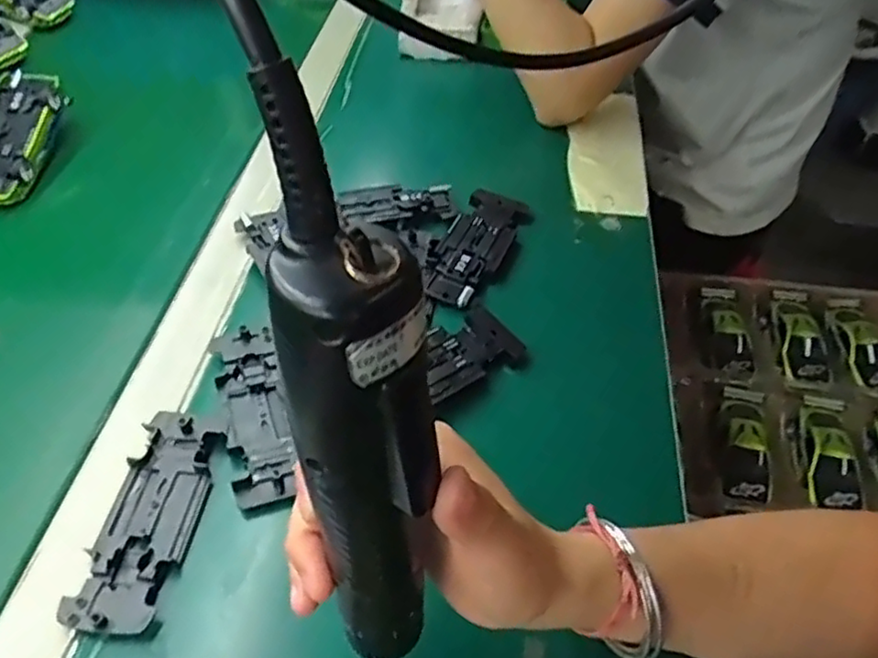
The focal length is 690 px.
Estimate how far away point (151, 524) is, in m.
0.365
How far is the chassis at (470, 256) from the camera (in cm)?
52.0
